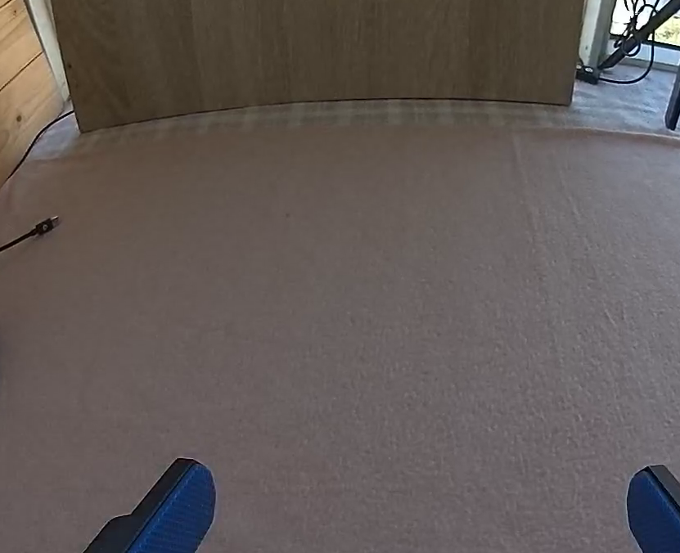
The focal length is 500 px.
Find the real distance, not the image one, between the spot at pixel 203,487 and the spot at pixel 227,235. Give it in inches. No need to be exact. 11 inches
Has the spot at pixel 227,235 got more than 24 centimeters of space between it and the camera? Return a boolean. true
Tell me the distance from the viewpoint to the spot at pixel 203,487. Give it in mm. 105 millimeters
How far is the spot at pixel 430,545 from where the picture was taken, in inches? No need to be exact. 9 inches
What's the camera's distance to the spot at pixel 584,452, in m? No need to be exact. 0.24 meters
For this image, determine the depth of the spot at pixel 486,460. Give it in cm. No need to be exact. 24 centimeters
